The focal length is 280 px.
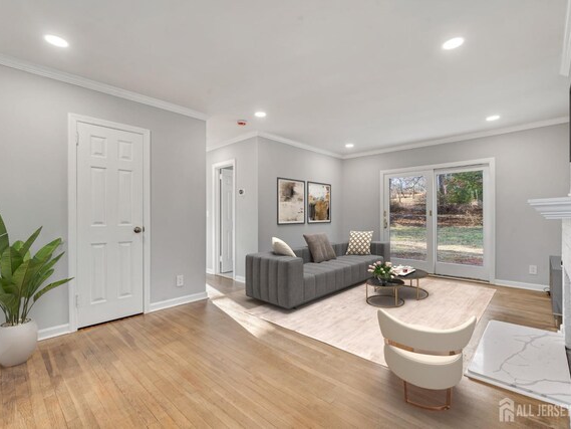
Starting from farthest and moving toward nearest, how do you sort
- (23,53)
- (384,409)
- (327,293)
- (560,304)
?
(327,293) > (560,304) > (23,53) > (384,409)

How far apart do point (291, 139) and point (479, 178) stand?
3338 mm

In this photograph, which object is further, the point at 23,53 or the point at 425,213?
the point at 425,213

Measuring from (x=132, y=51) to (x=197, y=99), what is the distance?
1040mm

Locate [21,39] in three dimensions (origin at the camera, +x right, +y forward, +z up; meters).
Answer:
(-2.12, 2.23, 1.40)

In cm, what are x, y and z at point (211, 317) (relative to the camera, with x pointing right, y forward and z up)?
(-86, 321, -119)

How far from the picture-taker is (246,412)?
169cm

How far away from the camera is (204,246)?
390cm

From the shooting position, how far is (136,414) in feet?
5.51

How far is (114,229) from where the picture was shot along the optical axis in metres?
3.09

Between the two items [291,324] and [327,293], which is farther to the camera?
[327,293]

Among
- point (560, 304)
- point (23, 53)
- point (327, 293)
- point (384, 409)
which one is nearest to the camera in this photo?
point (384, 409)

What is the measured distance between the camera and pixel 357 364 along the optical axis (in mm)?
2222

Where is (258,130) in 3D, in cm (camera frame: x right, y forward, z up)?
(-45, 463, 140)

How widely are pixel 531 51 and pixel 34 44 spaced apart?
4195mm

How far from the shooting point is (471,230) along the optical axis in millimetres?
4890

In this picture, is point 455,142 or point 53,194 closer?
point 53,194

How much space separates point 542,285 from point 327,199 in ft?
12.4

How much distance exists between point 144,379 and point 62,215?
183 cm

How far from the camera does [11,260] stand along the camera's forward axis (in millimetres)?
2134

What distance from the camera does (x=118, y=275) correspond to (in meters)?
3.13

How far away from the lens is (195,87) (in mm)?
3096

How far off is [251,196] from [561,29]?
3916 mm
